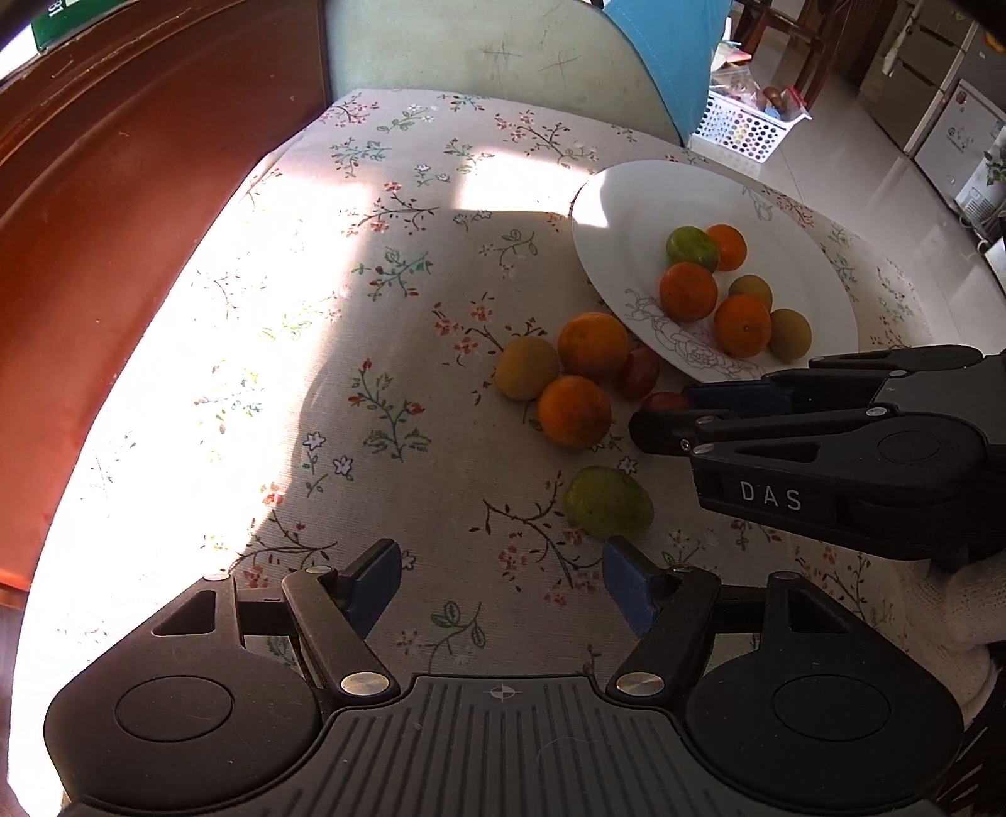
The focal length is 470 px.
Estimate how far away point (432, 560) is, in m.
0.178
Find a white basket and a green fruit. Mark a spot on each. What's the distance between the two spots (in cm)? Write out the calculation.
White basket: pixel (735, 126), depth ~ 92.5 cm
Green fruit: pixel (605, 503), depth ~ 17.5 cm
Gap across the image ~ 101.0 cm
Depth gap = 92.5 - 17.5 = 75.0 cm
Distance = sqrt(gap across the image**2 + depth gap**2) = sqrt(101.0**2 + 75.0**2) = 125.8 cm
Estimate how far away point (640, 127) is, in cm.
31.9
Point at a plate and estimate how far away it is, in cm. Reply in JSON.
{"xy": [627, 211], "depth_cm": 26.8}
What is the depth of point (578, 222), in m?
0.249
